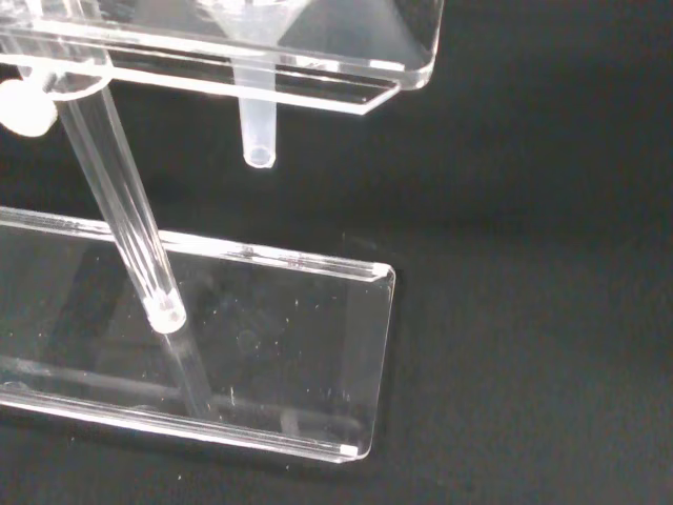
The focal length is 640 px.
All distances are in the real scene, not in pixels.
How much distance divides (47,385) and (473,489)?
0.183 metres

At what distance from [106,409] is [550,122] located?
288 mm

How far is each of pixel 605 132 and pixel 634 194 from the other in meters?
0.048

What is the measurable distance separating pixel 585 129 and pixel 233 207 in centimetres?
21.0

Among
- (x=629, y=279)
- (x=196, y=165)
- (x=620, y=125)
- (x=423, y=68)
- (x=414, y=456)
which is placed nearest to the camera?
(x=423, y=68)

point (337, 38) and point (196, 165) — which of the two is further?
point (196, 165)

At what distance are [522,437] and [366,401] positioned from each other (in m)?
0.066

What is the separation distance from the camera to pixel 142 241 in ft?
0.785

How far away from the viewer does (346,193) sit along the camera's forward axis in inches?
13.71

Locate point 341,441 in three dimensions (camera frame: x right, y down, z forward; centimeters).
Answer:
(0.1, 7.8, 26.6)

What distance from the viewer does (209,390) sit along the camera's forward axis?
0.908ft

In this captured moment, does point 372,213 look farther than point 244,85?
Yes

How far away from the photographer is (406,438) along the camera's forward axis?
26.9 centimetres

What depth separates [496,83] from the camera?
1.328 ft

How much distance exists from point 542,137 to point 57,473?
302 mm

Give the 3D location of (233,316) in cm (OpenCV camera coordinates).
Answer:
(-4.9, 2.9, 29.8)

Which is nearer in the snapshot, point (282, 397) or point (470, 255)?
point (282, 397)

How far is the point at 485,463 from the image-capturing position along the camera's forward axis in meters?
0.263

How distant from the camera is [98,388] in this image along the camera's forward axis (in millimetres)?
277

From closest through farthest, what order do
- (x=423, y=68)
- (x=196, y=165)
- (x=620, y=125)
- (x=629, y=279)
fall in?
(x=423, y=68) → (x=629, y=279) → (x=196, y=165) → (x=620, y=125)

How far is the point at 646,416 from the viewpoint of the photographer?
0.910ft

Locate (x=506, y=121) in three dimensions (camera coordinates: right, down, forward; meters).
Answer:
(0.099, -0.079, 0.384)

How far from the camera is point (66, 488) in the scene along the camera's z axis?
0.254m
